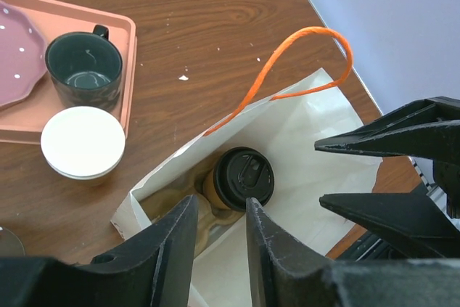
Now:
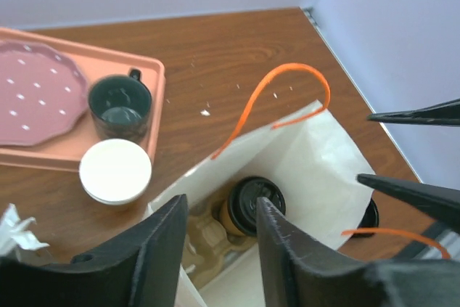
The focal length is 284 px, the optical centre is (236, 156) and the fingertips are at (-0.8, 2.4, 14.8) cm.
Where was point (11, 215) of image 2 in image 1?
out of view
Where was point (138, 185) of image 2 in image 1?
[112, 158]
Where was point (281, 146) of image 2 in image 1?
[277, 117]
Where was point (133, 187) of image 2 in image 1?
[105, 161]
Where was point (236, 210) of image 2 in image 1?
[223, 185]
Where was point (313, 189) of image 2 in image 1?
[308, 163]
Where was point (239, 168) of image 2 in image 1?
[227, 139]
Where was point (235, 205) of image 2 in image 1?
[222, 179]
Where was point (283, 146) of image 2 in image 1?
[279, 117]
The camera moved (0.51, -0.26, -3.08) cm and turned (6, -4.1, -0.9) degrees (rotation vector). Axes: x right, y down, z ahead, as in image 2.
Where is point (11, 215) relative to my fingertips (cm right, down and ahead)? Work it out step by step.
In image 1: out of view, so can't triangulate
Depth by eye ≈ 23.6 cm
Right of the camera ≈ -19.0 cm
Down from the camera ≈ 5.0 cm
Offset = (right, down, depth) - fingertips = (-19.0, 5.0, 23.6) - (-0.8, 2.4, 14.8) = (-18.2, 2.6, 8.8) cm
Is that point where the fingertips would close? no
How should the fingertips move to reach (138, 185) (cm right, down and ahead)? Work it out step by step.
In image 1: (112, 158)
Lens distortion: small
Corrected for the turn = (112, 158) rotated by (-6, 4.1, 0.9) degrees = (135, 186)
Parallax in x = 135 - 138 = -3 px, too small to triangulate
Depth by eye ≈ 37.6 cm
Right of the camera = (x - centre x) * depth / focal length = (138 - 236) * 37.6 / 284 = -13.0 cm
Down from the camera = (y - centre y) * depth / focal length = (185 - 156) * 37.6 / 284 = 3.8 cm
Offset = (right, down, depth) - fingertips = (-13.0, 3.8, 37.6) - (-0.8, 2.4, 14.8) = (-12.2, 1.4, 22.8) cm
Is that point where the fingertips would close? no
